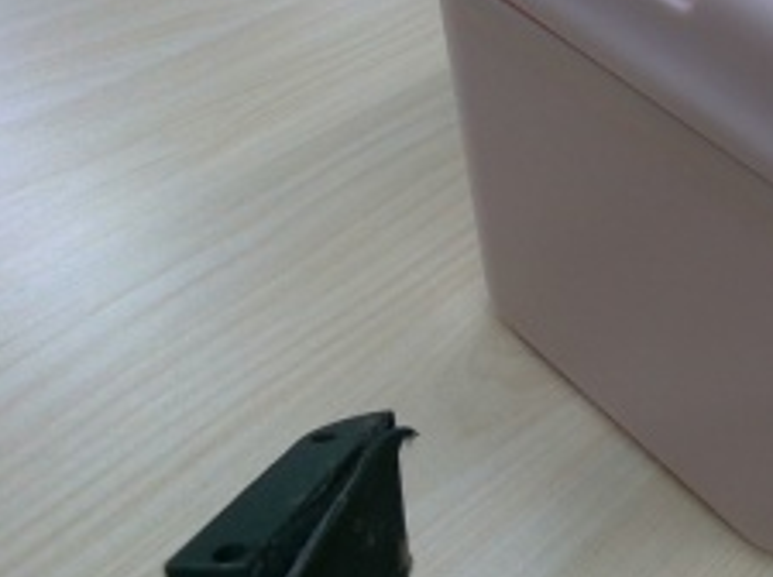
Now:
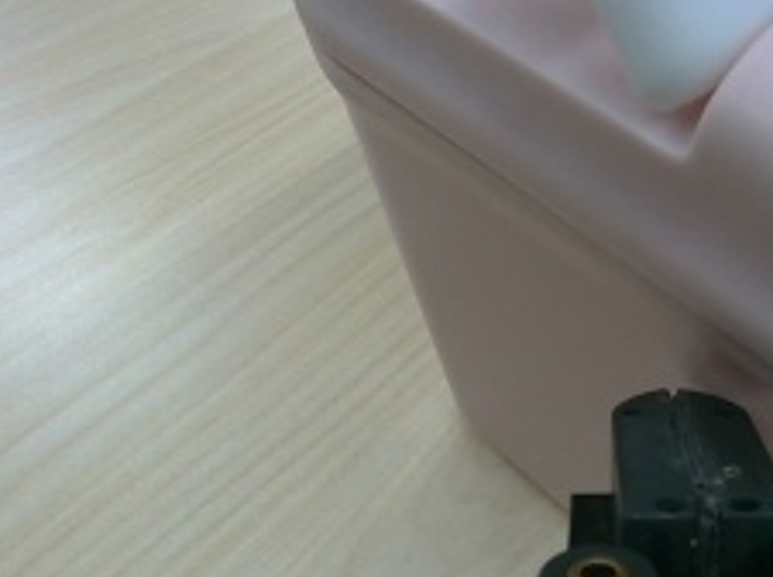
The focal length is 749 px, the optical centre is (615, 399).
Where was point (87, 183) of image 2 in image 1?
[157, 110]
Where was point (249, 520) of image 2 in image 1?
[295, 385]
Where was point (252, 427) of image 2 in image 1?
[299, 313]
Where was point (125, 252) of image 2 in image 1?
[190, 168]
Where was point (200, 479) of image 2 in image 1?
[254, 351]
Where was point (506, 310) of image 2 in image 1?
[532, 190]
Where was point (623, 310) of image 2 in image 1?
[628, 172]
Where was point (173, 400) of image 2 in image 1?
[231, 288]
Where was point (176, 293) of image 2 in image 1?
[235, 203]
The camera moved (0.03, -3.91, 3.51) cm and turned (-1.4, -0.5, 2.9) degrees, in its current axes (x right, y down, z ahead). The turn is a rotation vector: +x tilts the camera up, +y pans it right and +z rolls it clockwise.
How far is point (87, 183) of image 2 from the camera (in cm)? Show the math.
In image 1: (157, 110)
Lens distortion: small
Corrected for the turn = (157, 110) rotated by (1.4, 0.5, -2.9) degrees = (147, 114)
Shift in y = 114 - 183 = -69 px
Pixels from centre = 114 - 399 = -285 px
Depth = (focal length * move down - pixels from centre * move ahead) / shift = (749 * (-3.91) - (-285) * 3.51) / (-69) = (-2928.59 - (-1000.35)) / (-69) = -1928.24 / (-69) = 27.9 cm
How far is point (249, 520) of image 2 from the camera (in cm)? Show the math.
In image 1: (295, 385)
Lens distortion: small
Corrected for the turn = (295, 385) rotated by (1.4, 0.5, -2.9) degrees = (302, 383)
Shift in y = 383 - 520 = -137 px
Pixels from centre = 383 - 399 = -16 px
Depth = (focal length * move down - pixels from centre * move ahead) / shift = (749 * (-3.91) - (-16) * 3.51) / (-137) = (-2928.59 - (-56.16)) / (-137) = -2872.43 / (-137) = 21.0 cm
